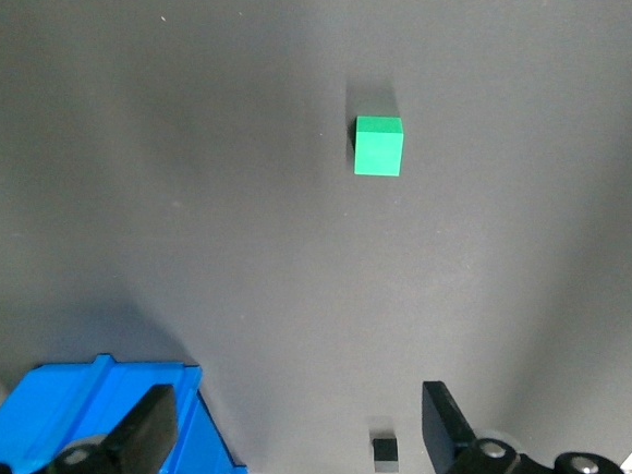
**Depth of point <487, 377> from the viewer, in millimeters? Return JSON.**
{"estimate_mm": 516}

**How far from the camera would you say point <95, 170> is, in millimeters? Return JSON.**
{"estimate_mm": 392}

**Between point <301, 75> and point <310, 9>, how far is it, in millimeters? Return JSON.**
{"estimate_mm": 46}

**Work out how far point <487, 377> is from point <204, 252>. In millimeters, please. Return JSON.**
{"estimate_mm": 375}

